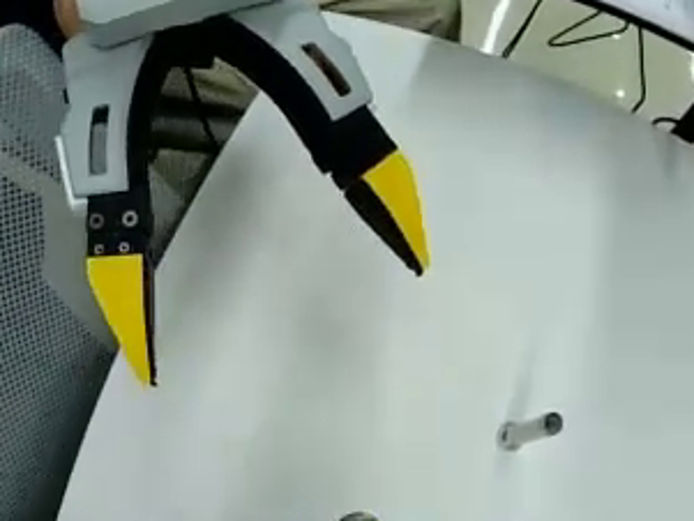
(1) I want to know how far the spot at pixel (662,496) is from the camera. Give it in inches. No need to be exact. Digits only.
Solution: 9
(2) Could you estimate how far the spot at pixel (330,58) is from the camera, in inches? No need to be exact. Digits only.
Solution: 7
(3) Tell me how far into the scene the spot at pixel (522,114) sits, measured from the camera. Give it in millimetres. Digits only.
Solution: 372
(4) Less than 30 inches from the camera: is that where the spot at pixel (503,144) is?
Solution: Yes.
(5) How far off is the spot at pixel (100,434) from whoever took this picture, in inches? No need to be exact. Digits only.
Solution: 10
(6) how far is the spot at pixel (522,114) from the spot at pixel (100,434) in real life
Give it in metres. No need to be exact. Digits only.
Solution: 0.38
